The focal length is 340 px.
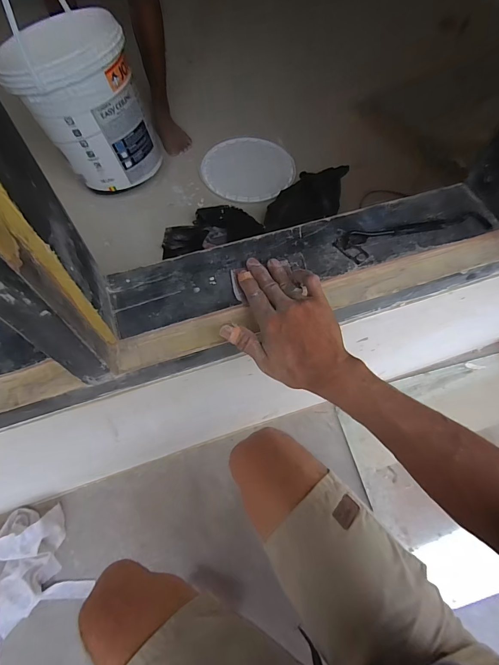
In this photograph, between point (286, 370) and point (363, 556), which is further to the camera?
point (363, 556)

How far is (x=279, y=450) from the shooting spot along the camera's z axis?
1.570 feet

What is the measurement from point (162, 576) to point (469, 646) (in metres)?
0.381

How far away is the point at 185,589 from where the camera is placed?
1.531ft

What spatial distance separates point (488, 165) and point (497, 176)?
1.8cm

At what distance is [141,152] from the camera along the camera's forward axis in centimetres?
95.8

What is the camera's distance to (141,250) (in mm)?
979

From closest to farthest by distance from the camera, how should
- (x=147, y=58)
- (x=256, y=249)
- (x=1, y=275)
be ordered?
(x=1, y=275) < (x=256, y=249) < (x=147, y=58)

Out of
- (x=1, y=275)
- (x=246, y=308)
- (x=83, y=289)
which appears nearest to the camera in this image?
(x=1, y=275)

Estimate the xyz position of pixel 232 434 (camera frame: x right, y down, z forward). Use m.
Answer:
(-0.038, 0.235, 0.789)

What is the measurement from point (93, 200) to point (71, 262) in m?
0.916

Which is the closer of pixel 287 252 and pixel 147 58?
pixel 287 252

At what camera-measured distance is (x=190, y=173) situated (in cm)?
116.6

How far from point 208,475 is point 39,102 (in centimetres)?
93.5

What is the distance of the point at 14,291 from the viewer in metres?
0.220

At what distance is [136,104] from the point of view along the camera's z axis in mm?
899

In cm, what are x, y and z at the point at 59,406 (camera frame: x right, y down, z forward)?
(-21.2, 8.2, 38.2)

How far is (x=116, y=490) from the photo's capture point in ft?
2.343

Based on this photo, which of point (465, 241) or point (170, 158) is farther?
point (170, 158)

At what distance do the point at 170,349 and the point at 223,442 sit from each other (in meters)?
0.458

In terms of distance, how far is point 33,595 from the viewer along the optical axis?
62.0 cm

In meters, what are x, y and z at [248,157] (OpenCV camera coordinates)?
(-0.004, -0.578, 1.128)

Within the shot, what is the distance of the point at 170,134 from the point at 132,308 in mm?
971
